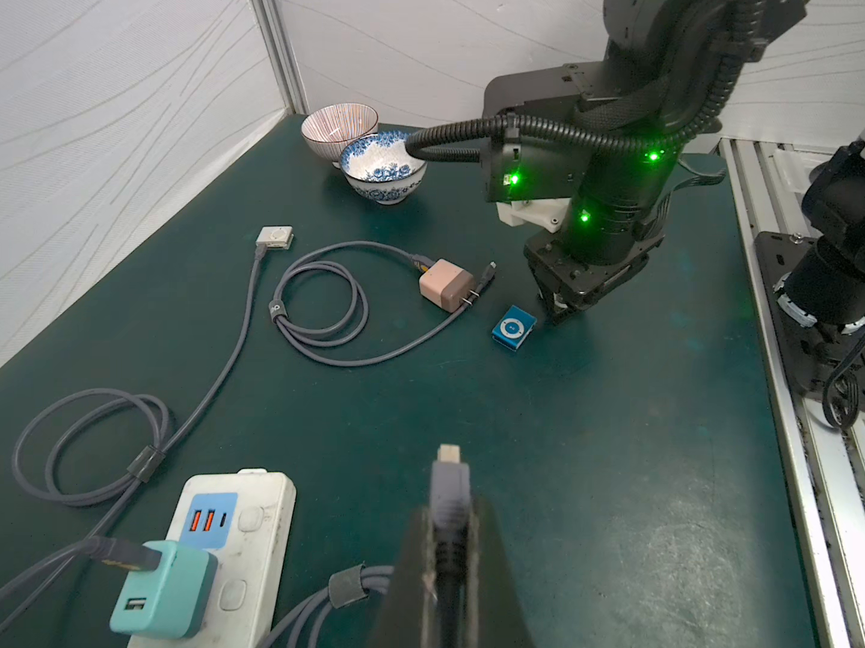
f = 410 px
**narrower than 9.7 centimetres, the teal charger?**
yes

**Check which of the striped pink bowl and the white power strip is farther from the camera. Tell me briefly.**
That would be the striped pink bowl.

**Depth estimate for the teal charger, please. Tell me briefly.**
About 21.7 centimetres.

